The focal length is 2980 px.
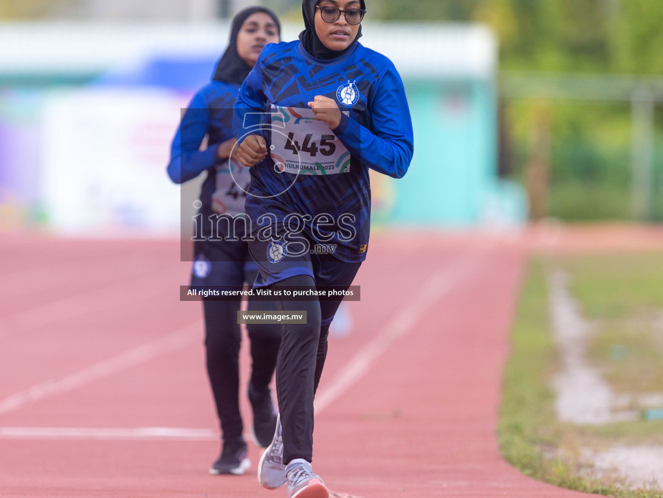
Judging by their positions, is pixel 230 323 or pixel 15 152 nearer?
pixel 230 323

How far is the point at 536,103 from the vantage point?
77.8 meters

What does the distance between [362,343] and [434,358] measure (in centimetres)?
266

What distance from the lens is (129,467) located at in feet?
46.8

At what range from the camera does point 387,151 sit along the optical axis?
35.2ft

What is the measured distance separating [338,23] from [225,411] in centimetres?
318

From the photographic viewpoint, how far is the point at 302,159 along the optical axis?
36.0ft

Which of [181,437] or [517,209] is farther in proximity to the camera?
[517,209]

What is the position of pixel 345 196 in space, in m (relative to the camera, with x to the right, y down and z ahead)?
(0.05, -0.20, 11.07)

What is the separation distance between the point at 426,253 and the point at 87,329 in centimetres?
2799

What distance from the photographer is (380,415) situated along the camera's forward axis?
1841cm

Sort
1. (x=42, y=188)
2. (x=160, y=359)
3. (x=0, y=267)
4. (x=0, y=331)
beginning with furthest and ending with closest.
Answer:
(x=42, y=188)
(x=0, y=267)
(x=0, y=331)
(x=160, y=359)

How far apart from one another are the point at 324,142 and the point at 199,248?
107 inches

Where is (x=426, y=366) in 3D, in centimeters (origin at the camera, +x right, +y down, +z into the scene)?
(77, 94, 2395)

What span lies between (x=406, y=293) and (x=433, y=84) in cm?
3462

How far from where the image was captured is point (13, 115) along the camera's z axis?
2852 inches

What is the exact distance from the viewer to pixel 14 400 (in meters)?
19.7

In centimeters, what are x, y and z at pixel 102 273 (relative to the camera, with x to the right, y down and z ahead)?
(-361, 39, 4710)

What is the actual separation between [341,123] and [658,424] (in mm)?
7089

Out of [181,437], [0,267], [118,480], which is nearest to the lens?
[118,480]

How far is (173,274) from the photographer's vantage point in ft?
153

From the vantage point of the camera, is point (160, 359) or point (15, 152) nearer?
point (160, 359)

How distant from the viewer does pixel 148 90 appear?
7126 cm
